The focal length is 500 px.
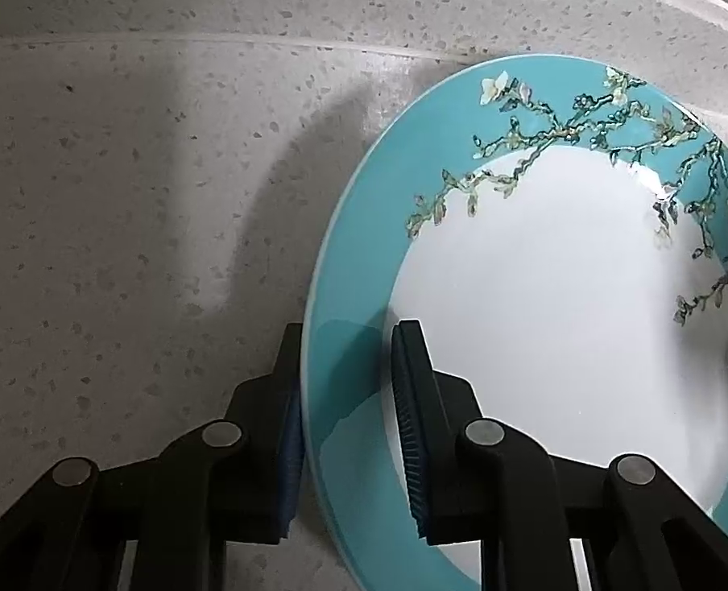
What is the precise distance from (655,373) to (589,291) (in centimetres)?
4.0

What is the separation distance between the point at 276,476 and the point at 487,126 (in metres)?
0.118

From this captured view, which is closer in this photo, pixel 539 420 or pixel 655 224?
pixel 539 420

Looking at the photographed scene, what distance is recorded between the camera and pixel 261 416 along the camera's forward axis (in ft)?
0.271

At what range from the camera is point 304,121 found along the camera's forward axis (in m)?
0.148

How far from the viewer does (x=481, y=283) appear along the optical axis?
0.464ft

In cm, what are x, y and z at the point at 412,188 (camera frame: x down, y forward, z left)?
(-2.8, 13.1, -1.3)

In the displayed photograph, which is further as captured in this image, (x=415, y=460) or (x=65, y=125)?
(x=65, y=125)

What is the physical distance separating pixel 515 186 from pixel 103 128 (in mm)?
132

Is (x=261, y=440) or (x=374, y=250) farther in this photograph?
(x=374, y=250)

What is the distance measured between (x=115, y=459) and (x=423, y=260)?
0.097 metres

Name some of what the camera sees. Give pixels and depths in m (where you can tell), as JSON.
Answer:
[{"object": "plate", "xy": [562, 332], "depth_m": 0.146}, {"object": "speckled stone worktop", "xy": [47, 196]}]

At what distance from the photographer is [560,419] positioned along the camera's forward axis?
0.136 metres

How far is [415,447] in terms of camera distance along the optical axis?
0.081 m

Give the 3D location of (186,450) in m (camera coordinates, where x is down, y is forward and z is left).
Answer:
(0.025, 0.071, 0.027)

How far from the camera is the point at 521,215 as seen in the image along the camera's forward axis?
0.154m

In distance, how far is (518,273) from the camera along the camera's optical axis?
14.7 cm

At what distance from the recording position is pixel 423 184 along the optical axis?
0.440 ft
